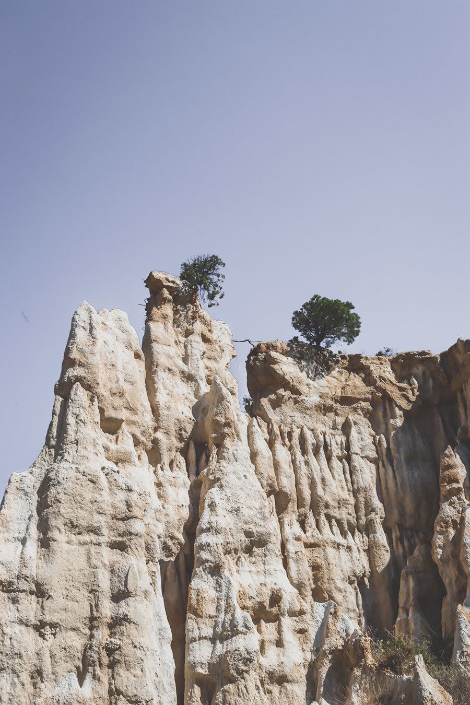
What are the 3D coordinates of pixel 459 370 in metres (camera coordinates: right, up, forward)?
(7.96, -0.64, 27.66)

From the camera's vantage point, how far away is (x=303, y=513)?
79.1ft

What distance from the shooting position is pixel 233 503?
69.4 ft

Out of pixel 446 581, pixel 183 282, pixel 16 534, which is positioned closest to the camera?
pixel 16 534

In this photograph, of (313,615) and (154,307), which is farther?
(154,307)

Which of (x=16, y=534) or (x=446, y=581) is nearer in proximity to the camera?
(x=16, y=534)

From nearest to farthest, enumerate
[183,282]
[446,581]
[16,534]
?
1. [16,534]
2. [446,581]
3. [183,282]

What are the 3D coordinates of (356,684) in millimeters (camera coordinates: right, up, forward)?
(2776, -7599, 17812)

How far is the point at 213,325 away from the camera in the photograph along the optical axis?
1082 inches

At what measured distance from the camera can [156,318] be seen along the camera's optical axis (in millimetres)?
25484

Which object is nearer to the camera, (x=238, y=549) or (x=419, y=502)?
(x=238, y=549)

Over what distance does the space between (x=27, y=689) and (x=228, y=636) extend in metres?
4.70

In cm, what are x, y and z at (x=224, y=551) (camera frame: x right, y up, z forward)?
(-26, -516, 2022)

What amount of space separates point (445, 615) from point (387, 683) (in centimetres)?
530

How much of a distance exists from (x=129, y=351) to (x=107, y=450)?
377 centimetres

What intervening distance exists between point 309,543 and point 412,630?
375 centimetres

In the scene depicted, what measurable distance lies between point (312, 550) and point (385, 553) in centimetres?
279

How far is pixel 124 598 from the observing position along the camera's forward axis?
18250 millimetres

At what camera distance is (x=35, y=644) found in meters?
17.0

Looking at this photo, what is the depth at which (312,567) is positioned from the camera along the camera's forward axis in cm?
2305

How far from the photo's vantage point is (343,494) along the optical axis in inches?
995

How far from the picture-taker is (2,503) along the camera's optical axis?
18.7 m

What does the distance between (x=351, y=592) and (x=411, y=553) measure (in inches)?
110
